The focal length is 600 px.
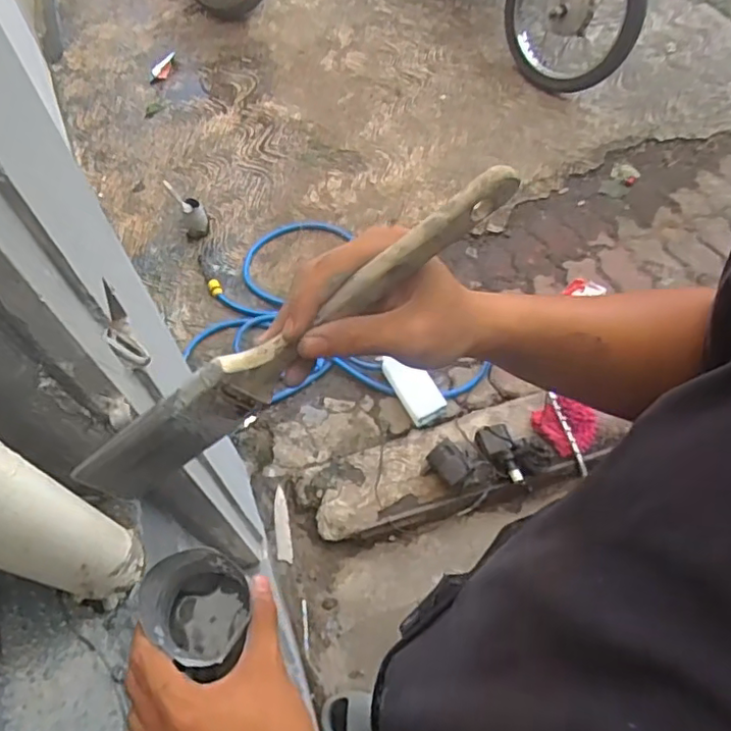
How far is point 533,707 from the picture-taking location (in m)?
0.317

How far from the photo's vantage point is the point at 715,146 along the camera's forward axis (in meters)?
2.137

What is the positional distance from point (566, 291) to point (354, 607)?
1046 millimetres

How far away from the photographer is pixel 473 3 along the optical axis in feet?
8.160

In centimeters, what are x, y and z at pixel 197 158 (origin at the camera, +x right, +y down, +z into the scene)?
(-61.3, -75.2, 205.8)

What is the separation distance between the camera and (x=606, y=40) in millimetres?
2306

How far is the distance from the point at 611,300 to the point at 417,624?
37.2 centimetres

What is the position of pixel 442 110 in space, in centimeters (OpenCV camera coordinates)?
(28.4, -96.8, 222.0)

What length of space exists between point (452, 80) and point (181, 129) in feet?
3.471

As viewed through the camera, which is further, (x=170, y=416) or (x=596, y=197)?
(x=596, y=197)

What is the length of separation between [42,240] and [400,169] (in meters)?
1.805

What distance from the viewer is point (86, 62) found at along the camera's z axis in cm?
229.9

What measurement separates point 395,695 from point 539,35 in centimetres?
233.0

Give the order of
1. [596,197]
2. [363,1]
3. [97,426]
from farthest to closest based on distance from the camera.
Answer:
[363,1] > [596,197] > [97,426]

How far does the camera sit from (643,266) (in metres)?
1.856

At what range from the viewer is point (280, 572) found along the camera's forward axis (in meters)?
1.435

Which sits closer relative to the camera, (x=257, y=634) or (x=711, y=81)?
(x=257, y=634)

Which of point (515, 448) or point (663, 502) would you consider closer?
point (663, 502)

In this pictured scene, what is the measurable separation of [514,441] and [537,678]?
1.186 meters

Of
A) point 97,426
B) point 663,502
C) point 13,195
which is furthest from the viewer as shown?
point 97,426

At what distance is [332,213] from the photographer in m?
1.960

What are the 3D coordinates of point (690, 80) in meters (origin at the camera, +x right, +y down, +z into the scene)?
(1.213, -1.083, 2.291)

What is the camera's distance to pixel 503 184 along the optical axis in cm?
29.2
